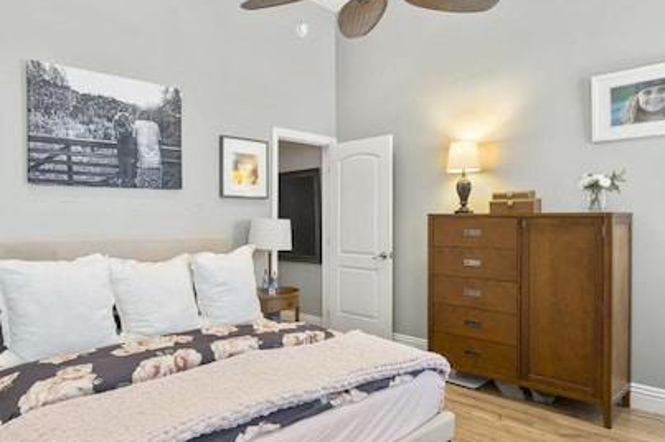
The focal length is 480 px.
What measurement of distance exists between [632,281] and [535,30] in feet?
6.43

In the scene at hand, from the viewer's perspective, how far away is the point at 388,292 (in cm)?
461

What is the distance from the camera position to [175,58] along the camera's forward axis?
368 centimetres

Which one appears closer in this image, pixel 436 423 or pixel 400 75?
pixel 436 423

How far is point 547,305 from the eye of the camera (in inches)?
134

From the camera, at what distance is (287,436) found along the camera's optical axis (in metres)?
1.74

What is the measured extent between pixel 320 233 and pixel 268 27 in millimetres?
2221

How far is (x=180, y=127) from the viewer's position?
3692 millimetres

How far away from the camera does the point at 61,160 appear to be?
9.77 ft

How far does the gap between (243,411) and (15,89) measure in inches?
99.9

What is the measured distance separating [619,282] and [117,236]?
10.9 ft

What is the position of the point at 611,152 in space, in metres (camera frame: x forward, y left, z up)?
(3.63, -1.88, 0.47)

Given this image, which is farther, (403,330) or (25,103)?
(403,330)

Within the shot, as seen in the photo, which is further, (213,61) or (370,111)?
(370,111)

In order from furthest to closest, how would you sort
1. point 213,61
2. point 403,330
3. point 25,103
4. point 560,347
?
1. point 403,330
2. point 213,61
3. point 560,347
4. point 25,103

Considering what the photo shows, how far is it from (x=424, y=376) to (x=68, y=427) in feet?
5.45

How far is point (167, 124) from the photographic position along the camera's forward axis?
3588 mm

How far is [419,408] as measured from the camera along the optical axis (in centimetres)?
242

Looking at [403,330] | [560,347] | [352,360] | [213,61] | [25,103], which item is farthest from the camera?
[403,330]

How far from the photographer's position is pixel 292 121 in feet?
15.4

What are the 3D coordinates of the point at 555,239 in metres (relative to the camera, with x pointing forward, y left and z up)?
(3.38, -1.42, -0.12)

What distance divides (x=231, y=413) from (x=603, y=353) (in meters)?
2.53

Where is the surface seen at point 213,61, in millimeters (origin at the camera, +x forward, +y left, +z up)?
(3968, 1022, 1351)
